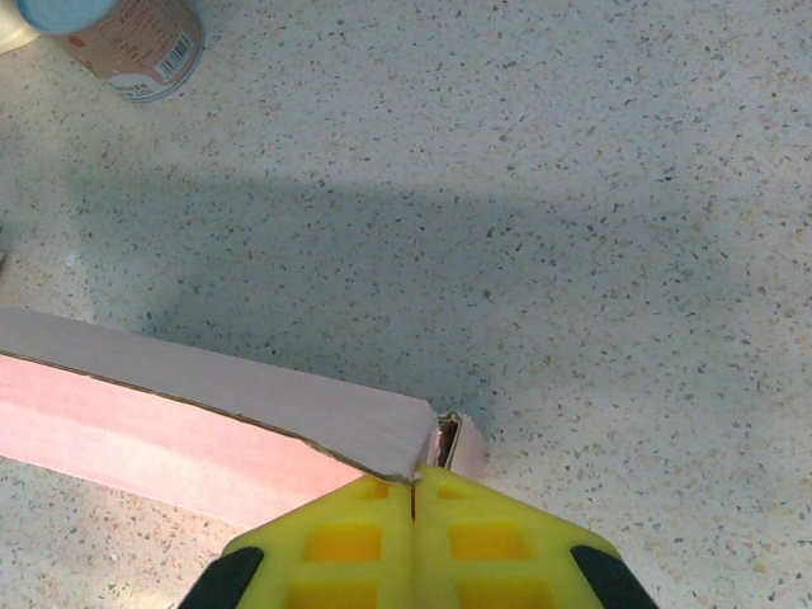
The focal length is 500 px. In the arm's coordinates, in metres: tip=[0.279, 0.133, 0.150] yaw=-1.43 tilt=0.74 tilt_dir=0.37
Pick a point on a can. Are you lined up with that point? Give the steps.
Can: at (142, 45)
Going straight down, the gripper lands at: (477, 463)
Offset right in the image ≈ -0.177 m
Offset up in the image ≈ 0.229 m
Image right, in the arm's axes = (cos(yaw), sin(yaw)) = (cos(-1.43), sin(-1.43)) = (0.140, -0.990)
Image up, in the arm's axes = (-sin(yaw), cos(yaw)) = (0.990, 0.140)
Move = offset right × image right + offset up × image up = -0.177 × (0.140, -0.990) + 0.229 × (0.990, 0.140) = (0.202, 0.207) m
Goal = tip + move = (0.279, 0.133) + (0.202, 0.207) = (0.481, 0.340) m
Distance to move = √(0.202² + 0.207²) = 0.289 m
Lined up (within 0.02 m)? 0.289 ≥ 0.02, so no
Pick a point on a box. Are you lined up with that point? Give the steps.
Box: at (131, 405)
Going straight down, the gripper lands at: (477, 463)
Offset right in the image ≈ -0.066 m
Offset up in the image ≈ 0.017 m
Image right, in the arm's axes = (cos(yaw), sin(yaw)) = (cos(-1.43), sin(-1.43)) = (0.140, -0.990)
Image up, in the arm's axes = (-sin(yaw), cos(yaw)) = (0.990, 0.140)
Move = offset right × image right + offset up × image up = -0.066 × (0.140, -0.990) + 0.017 × (0.990, 0.140) = (0.008, 0.068) m
Goal = tip + move = (0.279, 0.133) + (0.008, 0.068) = (0.287, 0.201) m
Distance to move = √(0.008² + 0.068²) = 0.068 m
Lined up (within 0.02 m)? 0.068 ≥ 0.02, so no
